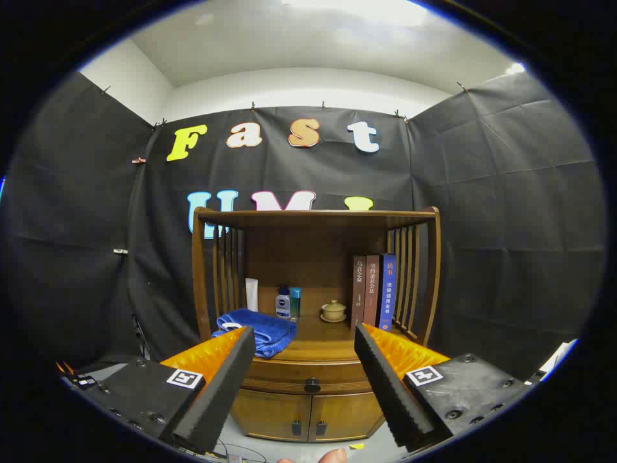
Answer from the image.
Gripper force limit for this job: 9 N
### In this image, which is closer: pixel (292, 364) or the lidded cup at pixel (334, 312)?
Pixel (292, 364).

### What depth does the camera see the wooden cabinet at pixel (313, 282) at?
~74.1 centimeters.

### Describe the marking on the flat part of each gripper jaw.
A black and white square tag

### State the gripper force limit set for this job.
9 N

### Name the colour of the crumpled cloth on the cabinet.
Blue

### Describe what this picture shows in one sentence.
A gripper with two jaws faces a wooden cabinet holding books, toiletries, a lidded cup and a blue cloth, with colourful letters on black sheeting behind it.

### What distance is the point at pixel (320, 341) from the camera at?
~49.7 centimeters.

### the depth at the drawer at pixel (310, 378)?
~37.1 centimeters.

